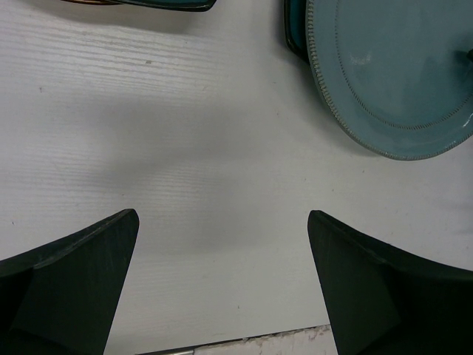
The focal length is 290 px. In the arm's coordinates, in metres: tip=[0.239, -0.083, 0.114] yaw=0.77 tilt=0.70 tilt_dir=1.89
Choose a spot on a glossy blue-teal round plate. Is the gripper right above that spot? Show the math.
Glossy blue-teal round plate: at (392, 64)
Spot straight below the gripper: (186, 172)
Gap right in the image ≈ 0.180 m
Gap up in the image ≈ 0.089 m
Image right, in the arm's axes = (cos(yaw), sin(yaw)) = (cos(0.77), sin(0.77)) = (0.718, 0.696)
Image up, in the arm's axes = (-sin(yaw), cos(yaw)) = (-0.696, 0.718)
Move = gap right · image right + gap up · image up = 0.180 · (0.718, 0.696) + 0.089 · (-0.696, 0.718) = (0.067, 0.189) m
Goal = tip + move = (0.239, -0.083) + (0.067, 0.189) = (0.306, 0.106) m
Length of the move = √(0.067² + 0.189²) = 0.201 m
Lined up (within 0.02 m)? 0.201 ≥ 0.02, so no
